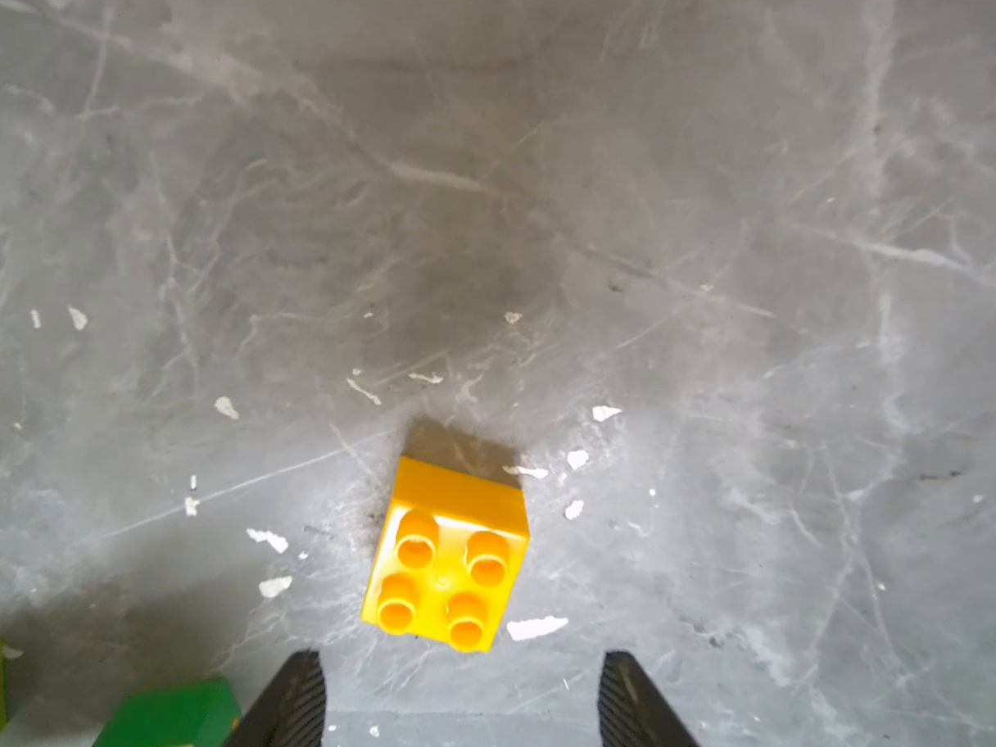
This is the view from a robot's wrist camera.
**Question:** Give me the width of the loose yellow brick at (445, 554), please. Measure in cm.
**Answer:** 3.1 cm.

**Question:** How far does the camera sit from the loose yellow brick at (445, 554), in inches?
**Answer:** 4.9 in.

